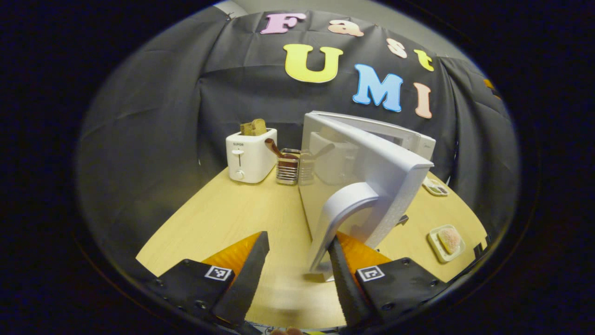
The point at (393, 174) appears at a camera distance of 3.0 inches.
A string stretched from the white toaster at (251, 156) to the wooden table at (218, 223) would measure 9.4 inches.
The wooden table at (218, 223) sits 11.7 inches from the camera.
